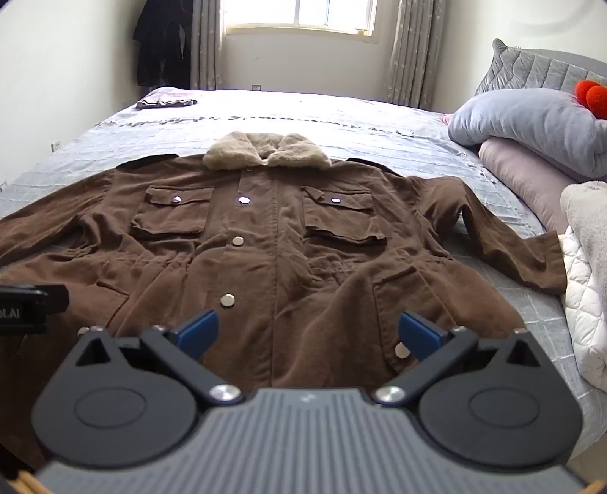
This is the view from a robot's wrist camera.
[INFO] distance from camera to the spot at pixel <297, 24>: 74.3 in
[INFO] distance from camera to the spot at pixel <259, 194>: 18.3 in
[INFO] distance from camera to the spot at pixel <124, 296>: 9.6 in
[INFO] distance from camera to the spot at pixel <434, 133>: 40.5 in
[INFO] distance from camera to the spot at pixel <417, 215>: 17.3 in
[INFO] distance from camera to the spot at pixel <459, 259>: 15.4 in
